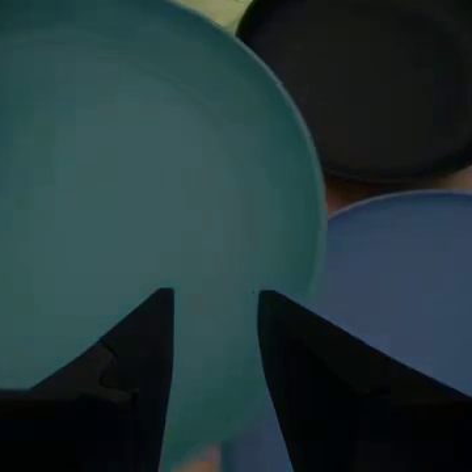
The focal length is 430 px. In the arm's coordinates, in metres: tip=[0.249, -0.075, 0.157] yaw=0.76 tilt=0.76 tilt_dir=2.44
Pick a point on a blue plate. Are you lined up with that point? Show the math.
Blue plate: pixel (462, 287)
Where the gripper would land, going straight down: (230, 375)
Gap right in the image: about 0.144 m
Gap up in the image: about 0.049 m
Image right, in the arm's axes = (cos(yaw), sin(yaw)) = (cos(0.76), sin(0.76)) = (0.725, 0.689)
Image up, in the arm's axes = (-sin(yaw), cos(yaw)) = (-0.689, 0.725)
Move = gap right * image right + gap up * image up = 0.144 * (0.725, 0.689) + 0.049 * (-0.689, 0.725) = (0.071, 0.135) m
Target = tip + move = (0.249, -0.075) + (0.071, 0.135) = (0.320, 0.060) m
Distance to move = sqrt(0.071^2 + 0.135^2) = 0.153 m
Lined up (within 0.02 m)? 0.153 >= 0.02, so no
